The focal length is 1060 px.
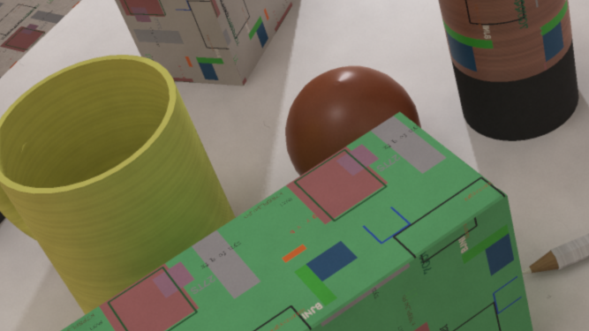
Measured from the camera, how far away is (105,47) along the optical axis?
0.698 meters

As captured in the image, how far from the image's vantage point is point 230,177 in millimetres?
574

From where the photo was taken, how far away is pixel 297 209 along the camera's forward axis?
0.404 m

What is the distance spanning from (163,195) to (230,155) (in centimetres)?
14.3

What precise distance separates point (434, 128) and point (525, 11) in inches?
3.81

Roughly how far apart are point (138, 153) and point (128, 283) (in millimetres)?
68

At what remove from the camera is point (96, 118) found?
0.508 metres

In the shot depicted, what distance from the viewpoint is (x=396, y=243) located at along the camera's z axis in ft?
1.241

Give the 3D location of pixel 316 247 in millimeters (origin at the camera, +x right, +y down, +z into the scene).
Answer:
(8, 30, 387)

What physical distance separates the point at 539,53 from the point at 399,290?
0.575 ft

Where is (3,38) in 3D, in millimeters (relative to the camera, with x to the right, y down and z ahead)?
(-656, -286, 2378)

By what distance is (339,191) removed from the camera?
1.327 ft

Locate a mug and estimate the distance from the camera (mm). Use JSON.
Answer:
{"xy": [117, 204], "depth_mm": 435}

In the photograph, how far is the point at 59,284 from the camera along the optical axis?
21.67 inches

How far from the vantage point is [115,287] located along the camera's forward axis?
1.534 ft
